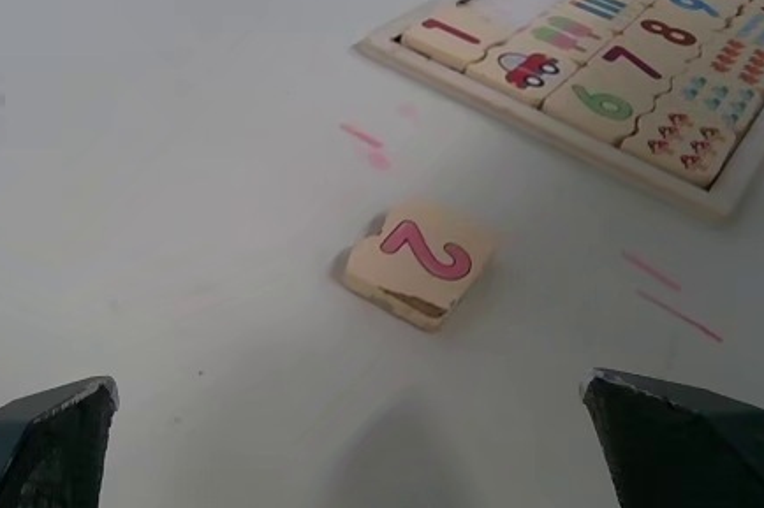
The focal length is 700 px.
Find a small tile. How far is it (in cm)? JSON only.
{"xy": [414, 268], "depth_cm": 16.5}
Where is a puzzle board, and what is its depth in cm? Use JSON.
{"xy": [664, 65], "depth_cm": 24.7}
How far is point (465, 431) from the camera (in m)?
0.14
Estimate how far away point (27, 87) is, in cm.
20.1
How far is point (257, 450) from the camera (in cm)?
13.2
